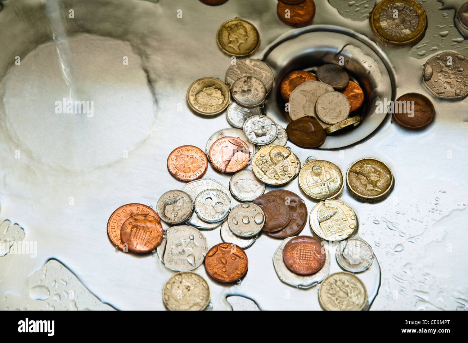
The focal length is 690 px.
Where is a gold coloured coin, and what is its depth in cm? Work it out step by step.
Position in the image: (369, 180)
Edge pixels: (346, 175), (392, 185)
Size in pixels = √((392 − 346)² + (185 − 175)²) = 47 px
Actual size ≈ 2.4 cm
Distance = focal length × actual size ÷ size in pixels = 690 × 2.4 ÷ 47 = 35.2 cm
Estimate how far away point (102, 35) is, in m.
0.385
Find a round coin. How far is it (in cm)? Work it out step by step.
Position in the image: (186, 292)
Edge pixels: (162, 293), (209, 292)
Size in pixels = √((209 − 162)² + (293 − 292)²) = 47 px
Actual size ≈ 2.2 cm
Distance = focal length × actual size ÷ size in pixels = 690 × 2.2 ÷ 47 = 32.3 cm
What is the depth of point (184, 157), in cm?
35.2
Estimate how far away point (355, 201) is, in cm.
34.4
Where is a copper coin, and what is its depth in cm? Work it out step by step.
Position in the image: (123, 217)
Edge pixels: (107, 235), (144, 205)
Size in pixels = √((144 − 107)² + (235 − 205)²) = 48 px
Actual size ≈ 2.3 cm
Distance = focal length × actual size ÷ size in pixels = 690 × 2.3 ÷ 48 = 33.1 cm
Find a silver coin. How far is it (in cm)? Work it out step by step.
Position in the image: (295, 276)
Edge pixels: (273, 263), (325, 277)
Size in pixels = √((325 − 273)² + (277 − 263)²) = 54 px
Actual size ≈ 2.6 cm
Distance = focal length × actual size ÷ size in pixels = 690 × 2.6 ÷ 54 = 33.2 cm
